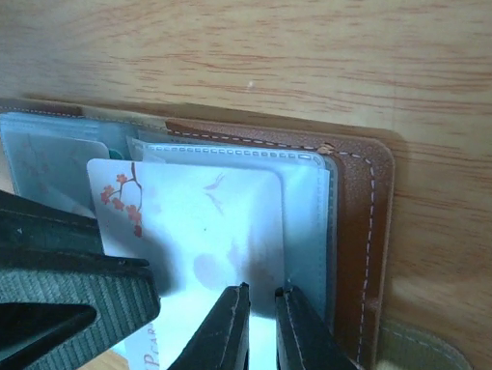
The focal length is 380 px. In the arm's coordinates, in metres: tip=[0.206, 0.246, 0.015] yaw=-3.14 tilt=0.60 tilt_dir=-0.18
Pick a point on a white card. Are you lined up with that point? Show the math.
White card: at (206, 222)
Going straight down, the gripper lands at: (265, 302)
Gap right in the image ≈ -0.017 m
Gap up in the image ≈ 0.019 m
Image right, in the arm's axes = (cos(yaw), sin(yaw)) = (cos(-3.14), sin(-3.14)) = (-1.000, -0.002)
Image up, in the arm's axes = (-sin(yaw), cos(yaw)) = (0.002, -1.000)
Move = gap right × image right + gap up × image up = -0.017 × (-1.000, -0.002) + 0.019 × (0.002, -1.000) = (0.017, -0.019) m
Goal = tip + move = (0.206, 0.246) + (0.017, -0.019) = (0.223, 0.227) m
Length of the move = √(0.017² + (-0.019)²) = 0.025 m
Lined up (within 0.02 m)? 0.025 ≥ 0.02, so no
